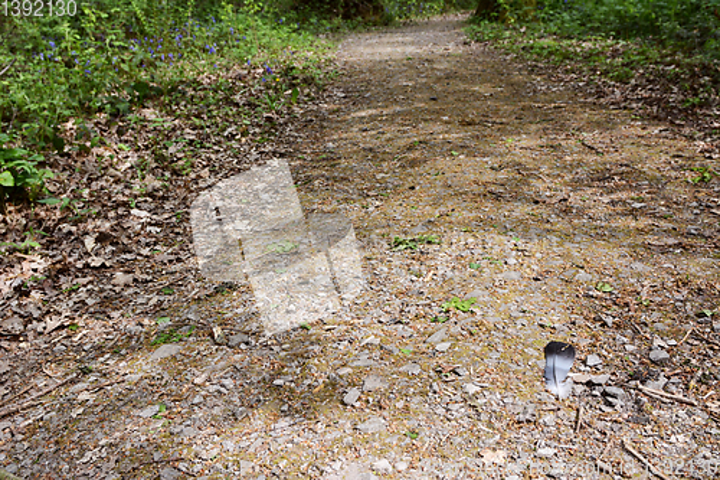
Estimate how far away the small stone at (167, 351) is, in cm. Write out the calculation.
Edge pixels: (150, 355), (182, 347)
Physical size ≈ 18.9 cm
Size in pixels = √((182 − 150)² + (355 − 347)²) = 33 px
Focal length ≈ 470 px
Distance from the camera = focal length × physical size ÷ size in pixels = 470 × 18.9 ÷ 33 = 269.2 cm
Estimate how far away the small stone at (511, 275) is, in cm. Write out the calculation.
Edge pixels: (502, 275), (520, 275)
Physical size ≈ 12.0 cm
Size in pixels = 520 − 502 = 18 px
Distance from the camera = focal length × physical size ÷ size in pixels = 470 × 12.0 ÷ 18 = 313.3 cm
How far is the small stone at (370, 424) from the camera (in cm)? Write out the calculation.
Edge pixels: (359, 431), (384, 420)
Physical size ≈ 12.3 cm
Size in pixels = √((384 − 359)² + (431 − 420)²) = 27 px
Distance from the camera = focal length × physical size ÷ size in pixels = 470 × 12.3 ÷ 27 = 214.1 cm
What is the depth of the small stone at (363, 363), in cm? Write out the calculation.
Edge pixels: (350, 363), (375, 363)
Physical size ≈ 13.4 cm
Size in pixels = 375 − 350 = 25 px
Distance from the camera = focal length × physical size ÷ size in pixels = 470 × 13.4 ÷ 25 = 251.9 cm
